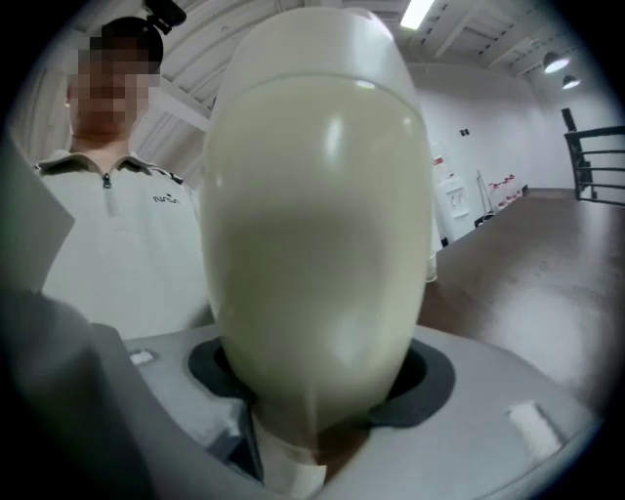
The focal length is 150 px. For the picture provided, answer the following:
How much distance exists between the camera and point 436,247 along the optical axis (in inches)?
57.84
